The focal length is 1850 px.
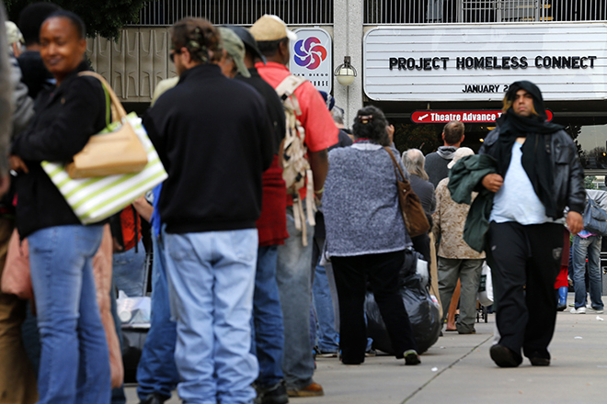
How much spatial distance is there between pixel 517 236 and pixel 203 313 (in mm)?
5288

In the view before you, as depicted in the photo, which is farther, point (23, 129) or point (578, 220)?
point (578, 220)

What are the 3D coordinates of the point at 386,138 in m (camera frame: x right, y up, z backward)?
(0.61, 0.47, -13.64)

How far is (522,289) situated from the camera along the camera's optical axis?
42.2ft

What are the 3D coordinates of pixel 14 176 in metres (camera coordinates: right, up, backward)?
(-1.20, 0.11, -7.70)

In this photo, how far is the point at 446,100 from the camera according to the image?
127ft

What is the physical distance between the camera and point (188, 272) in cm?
791

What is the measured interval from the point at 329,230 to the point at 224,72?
4352 millimetres

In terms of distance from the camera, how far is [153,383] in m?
8.77

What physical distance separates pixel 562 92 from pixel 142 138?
31340mm

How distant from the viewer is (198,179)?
310 inches

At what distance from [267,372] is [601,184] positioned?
102 ft

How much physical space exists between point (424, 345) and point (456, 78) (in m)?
24.2

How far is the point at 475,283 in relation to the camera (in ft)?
64.6

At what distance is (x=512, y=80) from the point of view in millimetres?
38656

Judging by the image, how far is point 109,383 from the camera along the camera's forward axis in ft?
24.9

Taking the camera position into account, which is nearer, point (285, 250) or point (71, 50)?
point (71, 50)

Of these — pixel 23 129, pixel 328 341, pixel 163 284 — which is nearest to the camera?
pixel 23 129

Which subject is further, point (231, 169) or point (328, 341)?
point (328, 341)

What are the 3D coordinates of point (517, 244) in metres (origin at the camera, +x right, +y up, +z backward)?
(1.48, -0.30, -12.80)

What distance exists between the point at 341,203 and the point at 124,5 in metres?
19.1

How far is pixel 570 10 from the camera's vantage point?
39.8m

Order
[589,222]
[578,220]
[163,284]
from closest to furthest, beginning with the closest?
[163,284] → [578,220] → [589,222]
